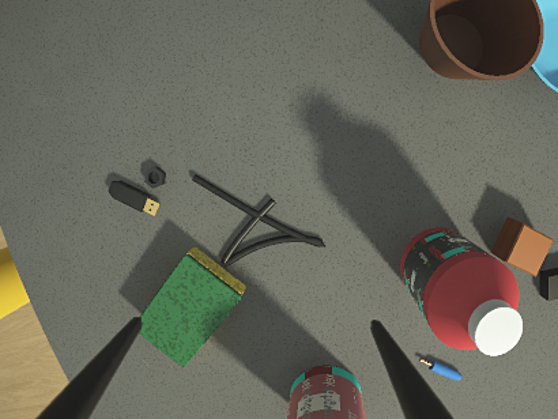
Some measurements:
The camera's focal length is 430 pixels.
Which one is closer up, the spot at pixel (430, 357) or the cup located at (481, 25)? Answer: the cup located at (481, 25)
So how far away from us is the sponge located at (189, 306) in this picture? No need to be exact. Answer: 35 cm
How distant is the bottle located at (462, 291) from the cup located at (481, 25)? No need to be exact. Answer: 22 cm
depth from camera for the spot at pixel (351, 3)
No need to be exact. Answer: 33 cm
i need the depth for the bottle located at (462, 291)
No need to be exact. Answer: 24 cm
